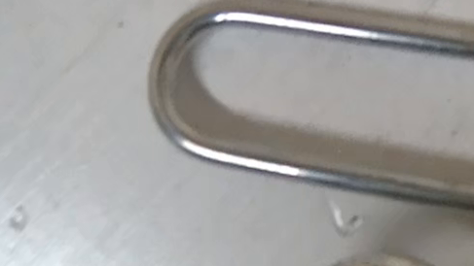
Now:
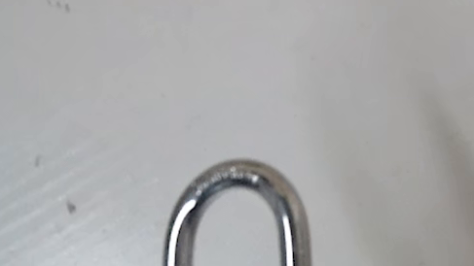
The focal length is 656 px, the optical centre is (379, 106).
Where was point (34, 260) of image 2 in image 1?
out of view
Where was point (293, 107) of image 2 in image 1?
out of view
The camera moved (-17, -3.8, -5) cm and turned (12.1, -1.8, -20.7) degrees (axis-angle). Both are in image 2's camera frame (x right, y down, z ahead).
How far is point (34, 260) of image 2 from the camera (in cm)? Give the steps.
Same point in image 1: out of view, so can't triangulate
Depth ≈ 16.9 cm
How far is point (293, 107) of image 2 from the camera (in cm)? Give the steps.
Same point in image 1: out of view, so can't triangulate
Depth ≈ 17.5 cm
